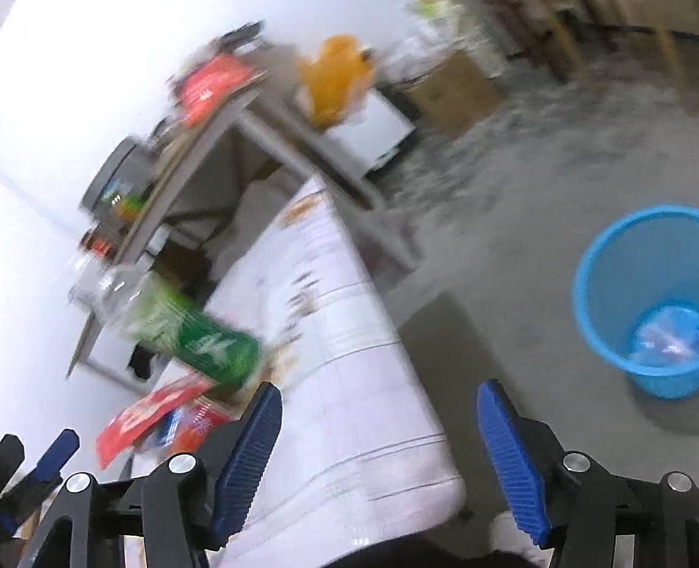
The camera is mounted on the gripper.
**Depth-wise, how much farther is the surface at [229, 52] than the surface at [258, 249]? Tell me briefly.**
It's 0.82 m farther away.

**Depth-wise, how much farther is the surface at [121, 35] than the surface at [601, 41]? Tell me briefly.**
It's 0.50 m farther away.

**Depth-wise, how much farther is the surface at [199, 55] than the surface at [616, 386]? Tell me briefly.**
It's 1.10 m farther away.

